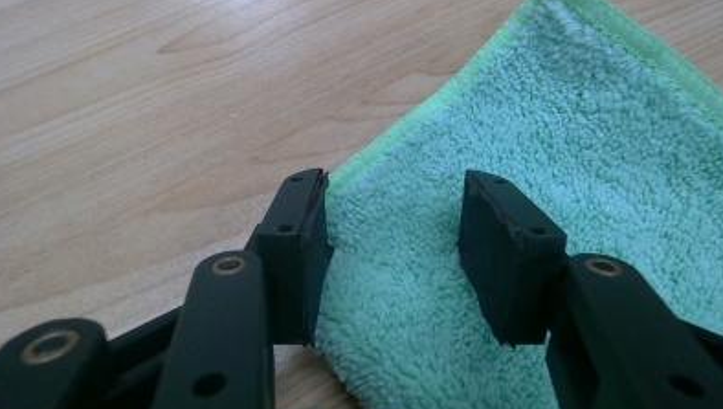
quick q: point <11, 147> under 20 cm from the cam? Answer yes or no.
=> Yes
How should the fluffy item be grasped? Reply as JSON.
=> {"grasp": "pinch a fold or edge", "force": "gentle", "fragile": false}
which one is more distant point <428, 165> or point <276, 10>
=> point <276, 10>
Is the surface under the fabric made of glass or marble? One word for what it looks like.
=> Wood
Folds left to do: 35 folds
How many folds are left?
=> There are 35 folds left to do.
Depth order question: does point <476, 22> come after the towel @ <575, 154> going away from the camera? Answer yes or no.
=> Yes
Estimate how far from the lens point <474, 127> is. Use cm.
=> 11.5
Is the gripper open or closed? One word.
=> Open
